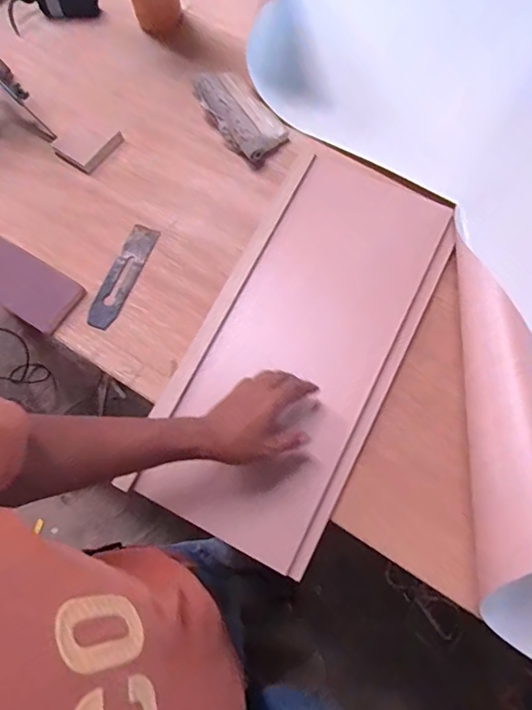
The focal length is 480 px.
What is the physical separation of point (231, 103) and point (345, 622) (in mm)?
1283

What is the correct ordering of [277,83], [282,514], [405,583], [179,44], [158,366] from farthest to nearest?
[405,583]
[179,44]
[277,83]
[158,366]
[282,514]

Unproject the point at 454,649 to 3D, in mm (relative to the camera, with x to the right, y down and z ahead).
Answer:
(516, 803, 1301)

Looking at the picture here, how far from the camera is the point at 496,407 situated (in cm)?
55.3

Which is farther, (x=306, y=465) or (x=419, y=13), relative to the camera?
(x=419, y=13)

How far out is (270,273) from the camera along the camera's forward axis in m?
0.701

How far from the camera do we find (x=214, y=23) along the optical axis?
3.065 feet

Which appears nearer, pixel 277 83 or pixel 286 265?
pixel 286 265

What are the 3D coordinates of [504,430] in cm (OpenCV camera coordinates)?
(26.9, 8.5, 53.9)

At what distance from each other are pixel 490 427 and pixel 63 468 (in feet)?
1.526

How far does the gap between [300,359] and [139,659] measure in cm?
46.0

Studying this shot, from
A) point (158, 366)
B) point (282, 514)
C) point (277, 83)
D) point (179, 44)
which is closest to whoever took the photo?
point (282, 514)

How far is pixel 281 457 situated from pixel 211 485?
0.098m

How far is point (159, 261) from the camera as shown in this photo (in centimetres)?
74.6

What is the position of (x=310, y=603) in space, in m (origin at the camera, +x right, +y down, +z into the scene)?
(0.119, 0.673, 1.287)

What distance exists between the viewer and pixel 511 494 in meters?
0.515

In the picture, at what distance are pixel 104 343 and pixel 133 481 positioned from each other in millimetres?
215

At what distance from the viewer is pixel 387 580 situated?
4.343ft

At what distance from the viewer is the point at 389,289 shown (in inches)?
27.07

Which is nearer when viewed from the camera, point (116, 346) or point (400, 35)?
point (116, 346)

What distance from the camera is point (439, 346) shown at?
2.231 ft

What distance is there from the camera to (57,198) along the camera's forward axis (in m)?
0.816

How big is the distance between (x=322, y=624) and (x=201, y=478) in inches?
35.89
